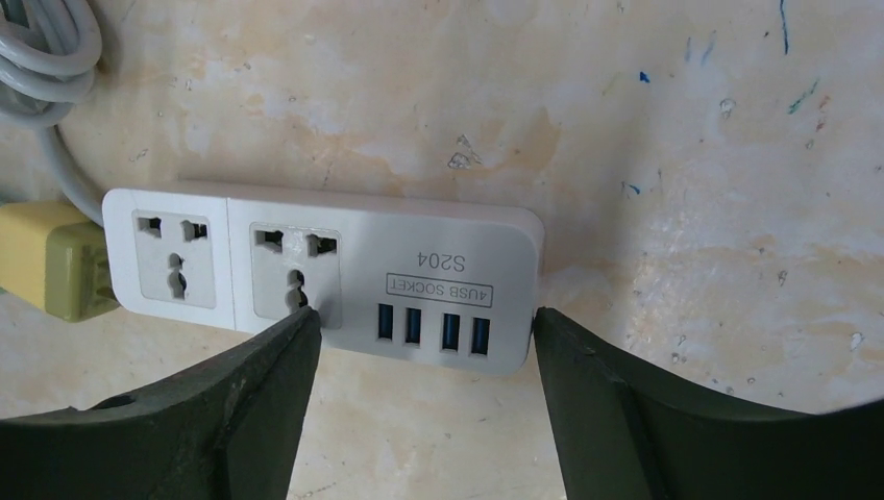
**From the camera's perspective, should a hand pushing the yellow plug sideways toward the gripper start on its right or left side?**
left

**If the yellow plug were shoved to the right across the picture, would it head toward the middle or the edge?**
the middle

